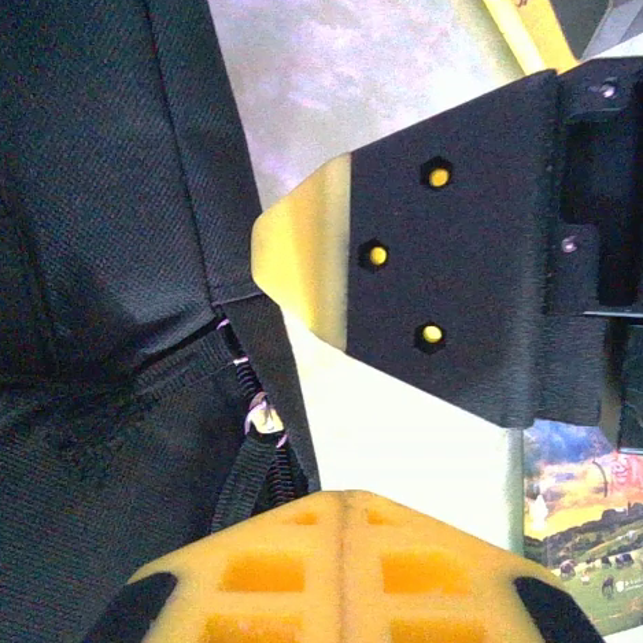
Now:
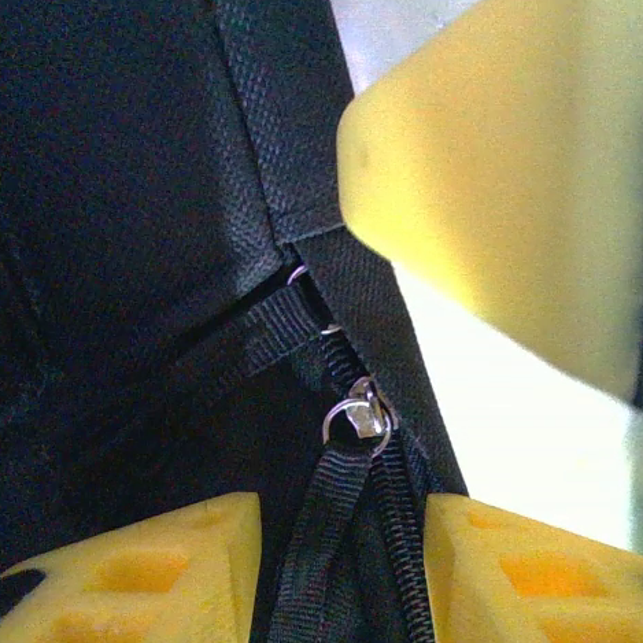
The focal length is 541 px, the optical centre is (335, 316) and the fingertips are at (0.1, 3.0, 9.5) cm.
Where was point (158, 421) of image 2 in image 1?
[126, 412]
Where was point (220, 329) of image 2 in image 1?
[172, 354]
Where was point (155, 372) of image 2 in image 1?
[129, 377]
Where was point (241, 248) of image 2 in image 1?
[191, 305]
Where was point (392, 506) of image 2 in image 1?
[279, 487]
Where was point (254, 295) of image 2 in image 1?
[196, 334]
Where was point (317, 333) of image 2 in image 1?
[233, 361]
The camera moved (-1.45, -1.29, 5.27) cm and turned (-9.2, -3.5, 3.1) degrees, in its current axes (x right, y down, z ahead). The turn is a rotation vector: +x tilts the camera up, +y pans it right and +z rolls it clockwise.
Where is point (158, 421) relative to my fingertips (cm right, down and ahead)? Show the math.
Match in image 1: (126, 412)
Lens distortion: small
Corrected for the turn = (126, 412) rotated by (9.2, 3.5, -3.1) degrees = (169, 333)
Disparity in y = 333 - 421 = -88 px
Pixels from centre = 333 - 316 = 17 px
Depth = (focal length * move down - pixels from centre * move ahead) / disparity = (541 * (-1.29) - 17 * 5.27) / (-88) = (-697.89 - 89.59) / (-88) = -787.48 / (-88) = 8.9 cm
Right of the camera = (x - centre x) * depth / focal length = (158 - 335) * 8.9 / 541 = -2.9 cm
Down from the camera = (y - centre y) * depth / focal length = (421 - 316) * 8.9 / 541 = 1.7 cm
Offset = (right, down, depth) - fingertips = (-2.9, 1.7, 8.9) - (0.1, 3.0, 9.5) = (-3.0, -1.3, -0.6) cm
Between the fingers? maybe
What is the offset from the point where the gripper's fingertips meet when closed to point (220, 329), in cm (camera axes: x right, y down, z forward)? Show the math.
Match in image 1: (172, 354)
Lens distortion: small
Corrected for the turn = (172, 354) rotated by (9.2, 3.5, -3.1) degrees = (207, 275)
Disparity in y = 275 - 329 = -54 px
Pixels from centre = 275 - 316 = -41 px
Depth = (focal length * move down - pixels from centre * move ahead) / disparity = (541 * (-1.29) - (-41) * 5.27) / (-54) = (-697.89 - (-216.07)) / (-54) = -481.82 / (-54) = 8.9 cm
Right of the camera = (x - centre x) * depth / focal length = (220 - 335) * 8.9 / 541 = -1.9 cm
Down from the camera = (y - centre y) * depth / focal length = (329 - 316) * 8.9 / 541 = 0.2 cm
Offset = (right, down, depth) - fingertips = (-1.9, 0.2, 8.9) - (0.1, 3.0, 9.5) = (-2.0, -2.8, -0.6) cm
Between the fingers? no
